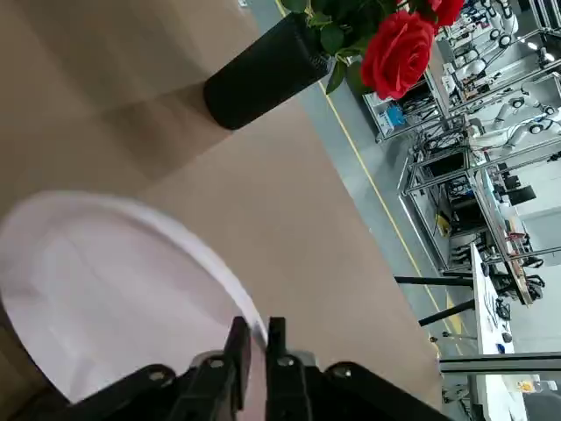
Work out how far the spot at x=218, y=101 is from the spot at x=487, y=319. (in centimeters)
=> 188.3cm.
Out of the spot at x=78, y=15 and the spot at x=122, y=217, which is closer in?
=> The spot at x=122, y=217.
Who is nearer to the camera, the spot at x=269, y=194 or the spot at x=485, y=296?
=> The spot at x=269, y=194.
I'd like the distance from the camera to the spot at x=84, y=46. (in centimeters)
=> 40.5cm.
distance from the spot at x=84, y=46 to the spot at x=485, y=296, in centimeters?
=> 216.9cm.
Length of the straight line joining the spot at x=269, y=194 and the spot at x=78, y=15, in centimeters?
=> 36.6cm.
